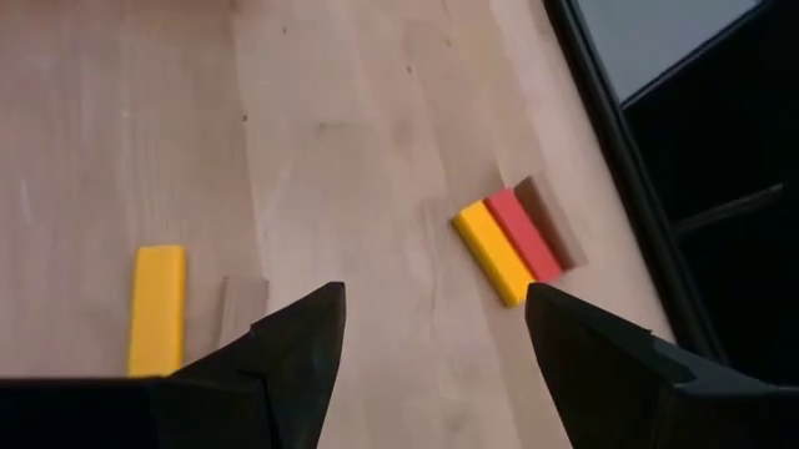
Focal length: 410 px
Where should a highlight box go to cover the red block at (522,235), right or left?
Right.
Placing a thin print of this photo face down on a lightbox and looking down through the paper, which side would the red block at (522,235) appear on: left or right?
Left.
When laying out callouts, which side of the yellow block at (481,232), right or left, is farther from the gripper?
Right.
